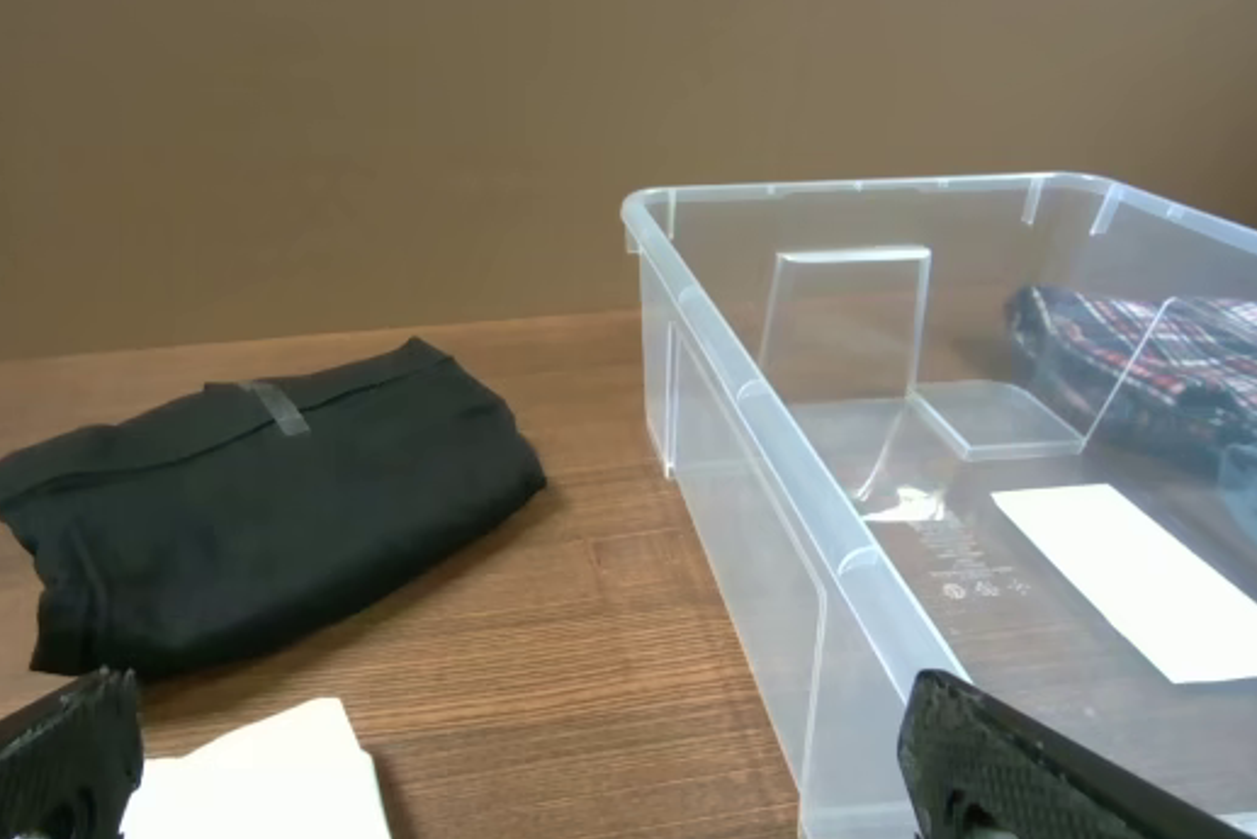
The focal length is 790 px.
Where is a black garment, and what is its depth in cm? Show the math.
Position in the image: (220, 526)
Edges: (45, 583), (515, 424)
Size in the image = sqrt((515 - 45)^2 + (583 - 424)^2) = 496 px
Real size ≈ 22.4 cm
Depth = focal length * real size / size in the image = 790 * 22.4 / 496 = 35.7 cm
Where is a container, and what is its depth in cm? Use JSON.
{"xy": [939, 341], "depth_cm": 49.1}
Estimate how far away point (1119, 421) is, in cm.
40.2
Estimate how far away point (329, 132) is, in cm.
53.7
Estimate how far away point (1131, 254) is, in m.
0.384
